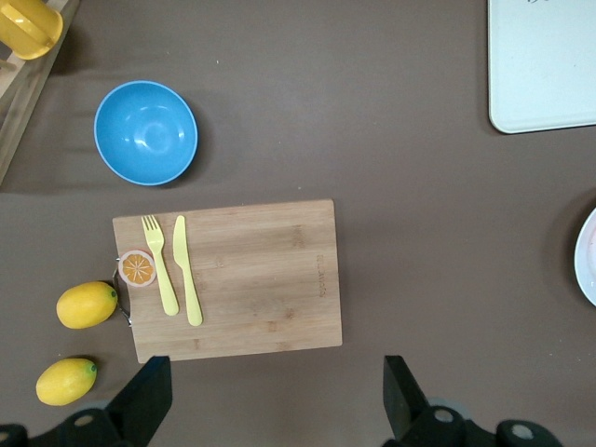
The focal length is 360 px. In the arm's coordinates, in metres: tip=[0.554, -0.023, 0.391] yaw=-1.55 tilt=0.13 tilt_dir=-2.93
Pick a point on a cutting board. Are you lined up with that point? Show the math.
Cutting board: pixel (264, 260)
Where the gripper would land: (287, 214)
Offset right in the picture ≈ -0.038 m
Offset up in the picture ≈ -0.068 m
Picture right, in the arm's axes = (cos(yaw), sin(yaw)) = (cos(-1.55), sin(-1.55)) = (0.021, -1.000)
Picture up, in the arm's axes = (-sin(yaw), cos(yaw)) = (1.000, 0.021)
Move = offset right * picture right + offset up * picture up = -0.038 * (0.021, -1.000) + (-0.068) * (1.000, 0.021) = (-0.069, 0.037) m
New position = tip + move = (0.554, -0.023) + (-0.069, 0.037) = (0.485, 0.014) m
Distance to move = sqrt((-0.069)^2 + 0.037^2) = 0.078 m
Lined up (within 0.02 m)? 0.078 >= 0.02, so no
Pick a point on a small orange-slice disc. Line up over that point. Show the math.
Small orange-slice disc: pixel (135, 265)
Where the gripper would land: (287, 214)
Offset right in the picture ≈ -0.231 m
Offset up in the picture ≈ -0.069 m
Picture right, in the arm's axes = (cos(yaw), sin(yaw)) = (cos(-1.55), sin(-1.55)) = (0.021, -1.000)
Picture up, in the arm's axes = (-sin(yaw), cos(yaw)) = (1.000, 0.021)
Move = offset right * picture right + offset up * picture up = -0.231 * (0.021, -1.000) + (-0.069) * (1.000, 0.021) = (-0.074, 0.230) m
New position = tip + move = (0.554, -0.023) + (-0.074, 0.230) = (0.480, 0.207) m
Distance to move = sqrt((-0.074)^2 + 0.230^2) = 0.242 m
Already lined up (within 0.02 m)? 0.242 >= 0.02, so no
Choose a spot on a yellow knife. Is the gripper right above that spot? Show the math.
Yellow knife: pixel (181, 247)
Where the gripper would land: (287, 214)
Offset right in the picture ≈ -0.161 m
Offset up in the picture ≈ -0.043 m
Picture right, in the arm's axes = (cos(yaw), sin(yaw)) = (cos(-1.55), sin(-1.55)) = (0.021, -1.000)
Picture up, in the arm's axes = (-sin(yaw), cos(yaw)) = (1.000, 0.021)
Move = offset right * picture right + offset up * picture up = -0.161 * (0.021, -1.000) + (-0.043) * (1.000, 0.021) = (-0.046, 0.160) m
New position = tip + move = (0.554, -0.023) + (-0.046, 0.160) = (0.508, 0.137) m
Distance to move = sqrt((-0.046)^2 + 0.160^2) = 0.166 m
Lined up (within 0.02 m)? 0.166 >= 0.02, so no
